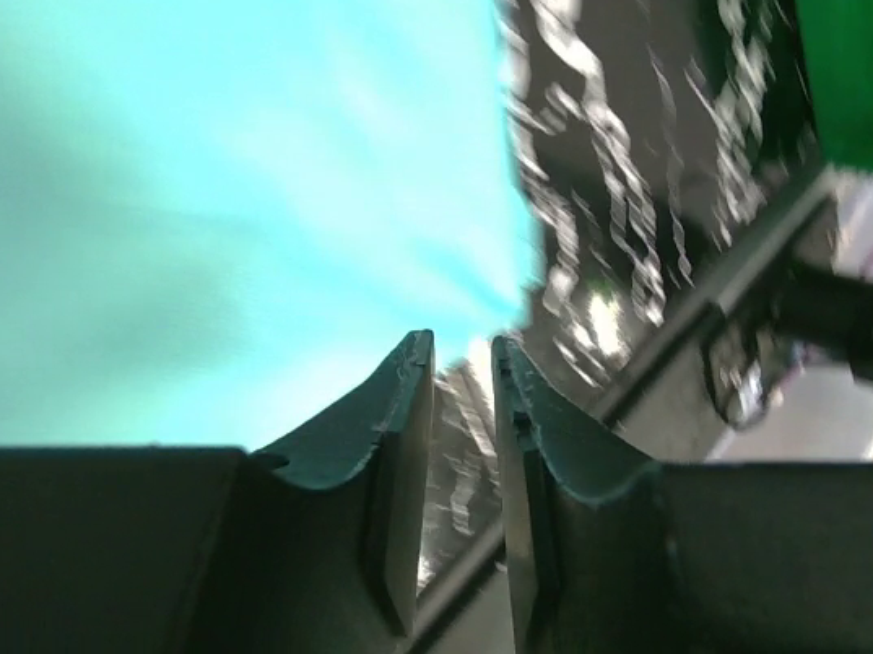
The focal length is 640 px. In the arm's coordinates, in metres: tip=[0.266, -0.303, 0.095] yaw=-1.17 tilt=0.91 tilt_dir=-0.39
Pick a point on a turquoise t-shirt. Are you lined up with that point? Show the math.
Turquoise t-shirt: pixel (231, 158)
Going straight down, the gripper lands at: (296, 275)
Error right in the picture ≈ -0.018 m
Error up in the picture ≈ 0.039 m
Picture right, in the arm's axes = (cos(yaw), sin(yaw)) = (cos(-1.17), sin(-1.17)) = (0.390, -0.921)
Picture up, in the arm's axes = (-sin(yaw), cos(yaw)) = (0.921, 0.390)
Move = error right · picture right + error up · picture up = -0.018 · (0.390, -0.921) + 0.039 · (0.921, 0.390) = (0.029, 0.032) m
New position = tip + move = (0.266, -0.303) + (0.029, 0.032) = (0.295, -0.271) m
Distance to move = √(0.029² + 0.032²) = 0.043 m
Lined up (within 0.02 m)? 0.043 ≥ 0.02, so no
